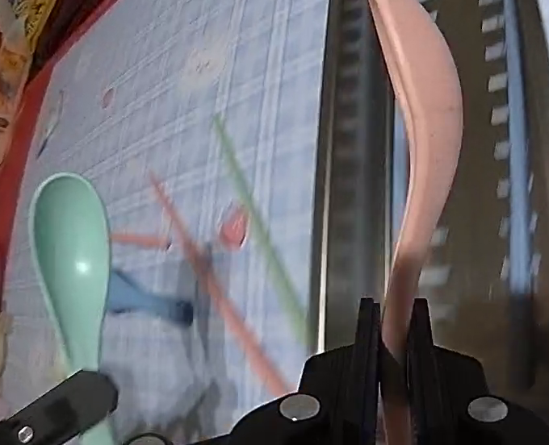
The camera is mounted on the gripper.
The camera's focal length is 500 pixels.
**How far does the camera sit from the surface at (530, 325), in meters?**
0.156

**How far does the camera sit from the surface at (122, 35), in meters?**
0.553

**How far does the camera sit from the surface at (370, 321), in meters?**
0.109

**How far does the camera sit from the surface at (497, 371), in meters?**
0.161

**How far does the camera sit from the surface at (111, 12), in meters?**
0.625

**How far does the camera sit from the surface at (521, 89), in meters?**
0.177

